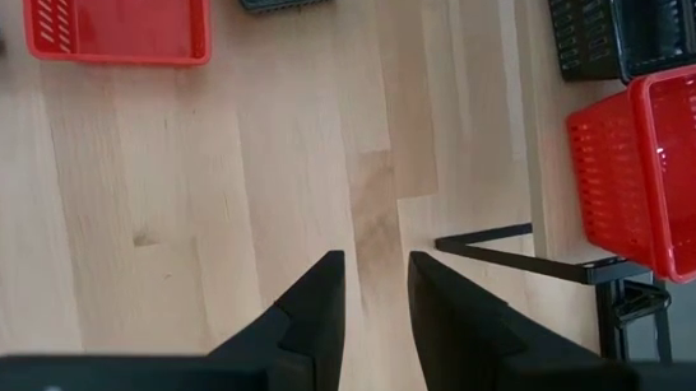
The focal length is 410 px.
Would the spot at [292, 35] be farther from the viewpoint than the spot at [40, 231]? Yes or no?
yes

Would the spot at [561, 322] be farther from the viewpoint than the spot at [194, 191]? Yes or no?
yes

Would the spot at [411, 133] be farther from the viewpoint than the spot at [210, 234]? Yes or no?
yes

